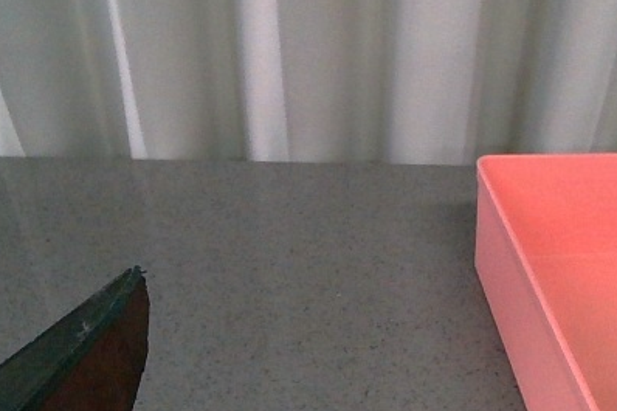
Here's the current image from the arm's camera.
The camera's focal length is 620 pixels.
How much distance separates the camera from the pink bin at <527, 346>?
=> 39.5cm.
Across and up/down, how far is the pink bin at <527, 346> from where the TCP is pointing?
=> Right 11.0cm, down 23.7cm.
